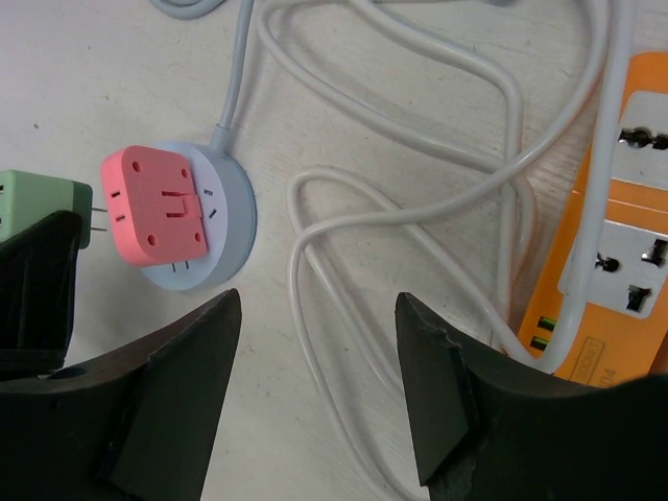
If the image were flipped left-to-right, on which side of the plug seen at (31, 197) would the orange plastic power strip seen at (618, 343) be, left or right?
left
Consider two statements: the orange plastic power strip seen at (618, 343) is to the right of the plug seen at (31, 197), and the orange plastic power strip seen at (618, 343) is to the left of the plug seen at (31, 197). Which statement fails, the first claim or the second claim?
the second claim
